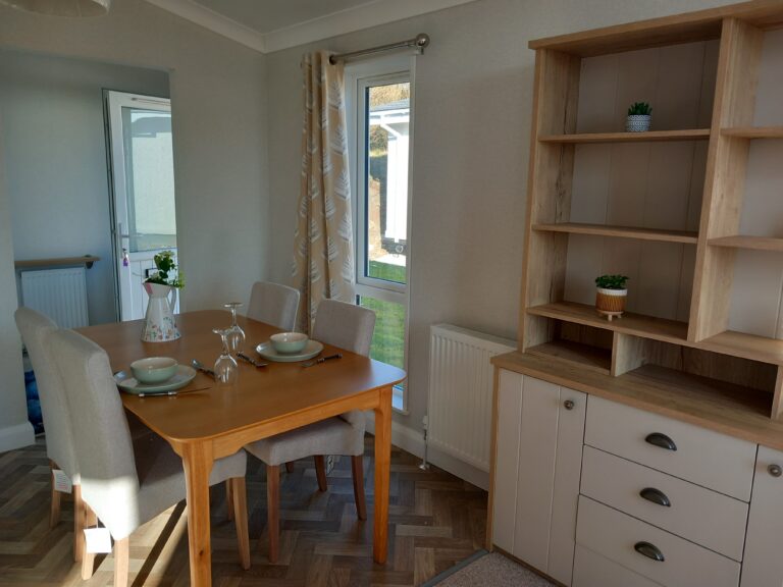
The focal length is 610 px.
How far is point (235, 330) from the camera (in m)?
2.464
